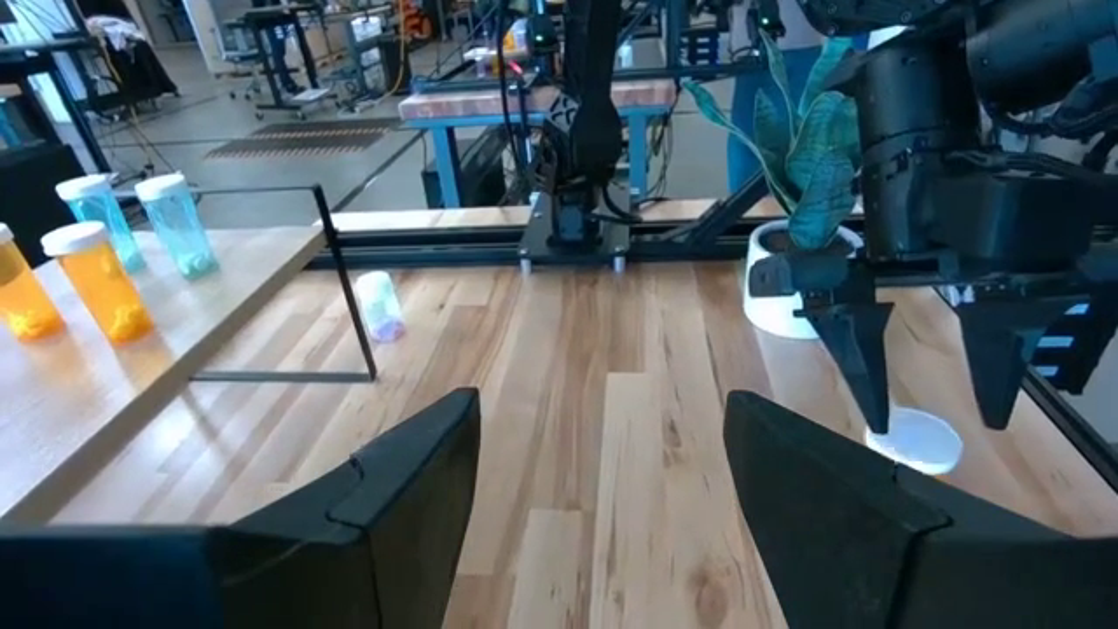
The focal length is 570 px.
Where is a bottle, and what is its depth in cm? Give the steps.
Position in the image: (161, 191)
Edge pixels: (156, 176), (204, 273)
Span in pixels = √((204 − 156)² + (273 − 176)²) = 108 px
True span ≈ 6.6 cm
Depth = focal length × true span ÷ span in pixels = 570 × 6.6 ÷ 108 = 34.8 cm
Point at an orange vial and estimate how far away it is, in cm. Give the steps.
Position in the image: (75, 243)
Edge pixels: (68, 225), (126, 341)
Span in pixels = √((126 − 68)² + (341 − 225)²) = 130 px
True span ≈ 6.6 cm
Depth = focal length × true span ÷ span in pixels = 570 × 6.6 ÷ 130 = 28.9 cm
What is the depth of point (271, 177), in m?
3.519
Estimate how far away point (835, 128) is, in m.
0.394
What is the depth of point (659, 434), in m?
0.425
